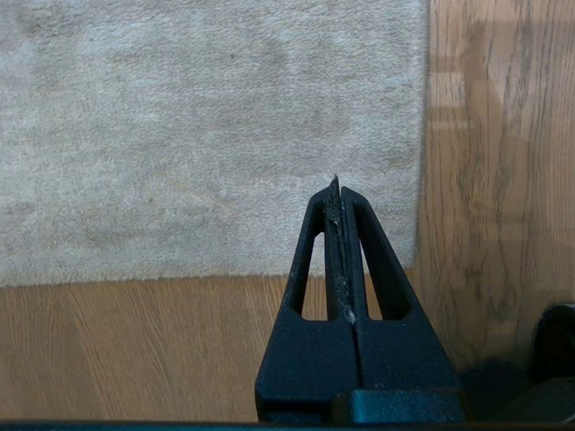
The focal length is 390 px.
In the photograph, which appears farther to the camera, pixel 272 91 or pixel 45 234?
pixel 45 234

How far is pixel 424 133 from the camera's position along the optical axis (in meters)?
0.464

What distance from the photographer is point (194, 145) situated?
48.3cm

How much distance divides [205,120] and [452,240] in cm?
35.2

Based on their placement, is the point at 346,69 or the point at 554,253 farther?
the point at 554,253

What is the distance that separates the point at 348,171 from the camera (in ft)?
1.556

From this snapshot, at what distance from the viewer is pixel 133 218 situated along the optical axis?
0.517m

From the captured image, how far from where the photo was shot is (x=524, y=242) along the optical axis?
500 millimetres

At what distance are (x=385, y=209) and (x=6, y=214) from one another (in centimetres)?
50.1

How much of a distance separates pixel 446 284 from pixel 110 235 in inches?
18.13

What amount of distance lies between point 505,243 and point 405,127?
0.691 ft

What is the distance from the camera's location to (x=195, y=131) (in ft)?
1.569

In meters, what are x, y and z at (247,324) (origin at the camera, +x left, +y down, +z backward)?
(0.058, 0.158, -0.564)

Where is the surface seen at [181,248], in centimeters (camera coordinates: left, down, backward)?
(14.2, 4.4, -52.4)

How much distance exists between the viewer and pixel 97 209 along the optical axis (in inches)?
20.38

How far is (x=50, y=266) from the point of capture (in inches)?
21.70

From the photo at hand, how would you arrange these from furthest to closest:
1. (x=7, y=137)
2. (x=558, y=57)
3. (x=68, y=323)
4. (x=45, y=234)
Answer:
(x=68, y=323)
(x=45, y=234)
(x=7, y=137)
(x=558, y=57)

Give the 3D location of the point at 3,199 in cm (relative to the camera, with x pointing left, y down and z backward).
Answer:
(37.5, -2.1, -52.6)

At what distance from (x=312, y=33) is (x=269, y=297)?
34.2 centimetres

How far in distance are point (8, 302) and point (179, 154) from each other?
36.1 cm

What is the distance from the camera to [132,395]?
61.9cm

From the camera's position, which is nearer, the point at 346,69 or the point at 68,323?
the point at 346,69

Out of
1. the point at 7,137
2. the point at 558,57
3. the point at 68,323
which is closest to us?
the point at 558,57
